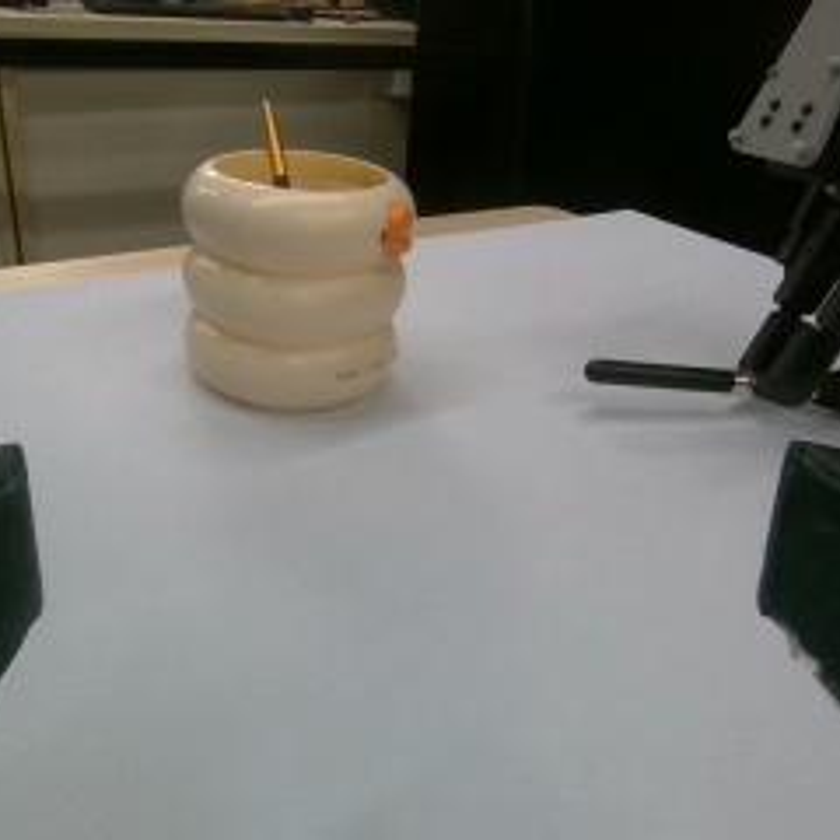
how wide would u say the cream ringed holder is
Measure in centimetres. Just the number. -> 9.5
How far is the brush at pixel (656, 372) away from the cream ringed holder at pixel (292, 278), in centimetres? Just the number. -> 18.2
